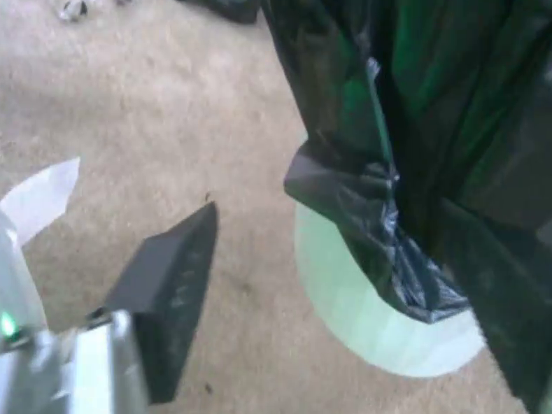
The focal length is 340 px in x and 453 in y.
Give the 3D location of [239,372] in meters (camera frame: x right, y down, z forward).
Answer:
(-0.042, 0.145, 0.399)

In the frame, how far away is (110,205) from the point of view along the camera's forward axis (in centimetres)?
45.2

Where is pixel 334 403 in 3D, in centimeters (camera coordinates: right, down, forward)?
(7.3, 18.4, 41.7)

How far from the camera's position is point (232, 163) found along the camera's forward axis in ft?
1.888

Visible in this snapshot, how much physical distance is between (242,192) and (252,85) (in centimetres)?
24.0

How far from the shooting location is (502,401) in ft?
1.626

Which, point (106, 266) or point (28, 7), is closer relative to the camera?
point (106, 266)

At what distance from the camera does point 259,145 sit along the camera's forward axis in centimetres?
62.5

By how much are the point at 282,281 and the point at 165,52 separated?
41.2 cm

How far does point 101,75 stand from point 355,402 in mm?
540

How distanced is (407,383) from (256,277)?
240mm

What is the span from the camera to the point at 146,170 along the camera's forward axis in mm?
503

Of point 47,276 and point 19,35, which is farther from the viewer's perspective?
point 19,35

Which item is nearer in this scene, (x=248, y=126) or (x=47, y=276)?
(x=47, y=276)

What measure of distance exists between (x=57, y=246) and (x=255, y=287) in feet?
0.767

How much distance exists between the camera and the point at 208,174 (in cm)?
54.2

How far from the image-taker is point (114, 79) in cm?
57.9

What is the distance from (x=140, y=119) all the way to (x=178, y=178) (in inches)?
4.09

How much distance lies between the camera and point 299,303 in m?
0.477

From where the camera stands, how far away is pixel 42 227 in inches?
14.72

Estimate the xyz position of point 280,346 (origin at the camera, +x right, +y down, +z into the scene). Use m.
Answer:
(0.007, 0.134, 0.433)
